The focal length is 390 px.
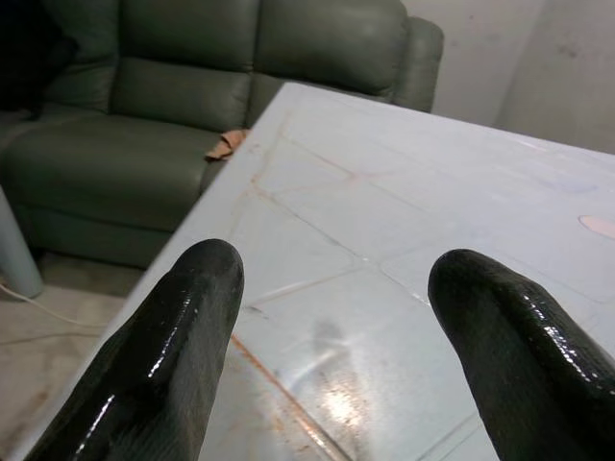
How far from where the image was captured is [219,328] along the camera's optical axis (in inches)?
3.34

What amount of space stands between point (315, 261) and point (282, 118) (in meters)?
0.327

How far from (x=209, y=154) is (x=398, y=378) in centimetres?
97.7

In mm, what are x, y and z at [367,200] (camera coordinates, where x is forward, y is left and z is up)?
(360, -53, 28)

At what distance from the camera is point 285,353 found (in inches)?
7.59

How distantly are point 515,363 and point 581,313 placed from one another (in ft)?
0.803

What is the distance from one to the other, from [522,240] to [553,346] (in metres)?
0.317

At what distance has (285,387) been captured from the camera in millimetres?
176

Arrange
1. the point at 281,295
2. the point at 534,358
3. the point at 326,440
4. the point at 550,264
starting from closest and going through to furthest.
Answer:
the point at 534,358
the point at 326,440
the point at 281,295
the point at 550,264

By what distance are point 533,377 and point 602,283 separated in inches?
11.95

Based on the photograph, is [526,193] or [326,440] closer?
[326,440]

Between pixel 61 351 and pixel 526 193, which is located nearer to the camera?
pixel 526 193

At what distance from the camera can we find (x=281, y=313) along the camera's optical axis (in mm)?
216

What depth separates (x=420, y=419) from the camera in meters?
0.174

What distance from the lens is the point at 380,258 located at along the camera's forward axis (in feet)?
0.917

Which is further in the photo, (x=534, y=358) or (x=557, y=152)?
(x=557, y=152)

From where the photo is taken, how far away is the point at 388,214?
0.342 meters

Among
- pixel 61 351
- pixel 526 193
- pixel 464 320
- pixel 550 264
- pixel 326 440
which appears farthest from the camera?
pixel 61 351

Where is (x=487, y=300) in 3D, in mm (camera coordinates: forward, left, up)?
(78, -35, -14)

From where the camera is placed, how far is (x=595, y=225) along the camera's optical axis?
16.01 inches

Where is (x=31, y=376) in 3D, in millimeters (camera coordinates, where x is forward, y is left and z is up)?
(914, 648, -338)

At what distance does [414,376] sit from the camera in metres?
0.194

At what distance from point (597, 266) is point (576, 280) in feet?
0.150
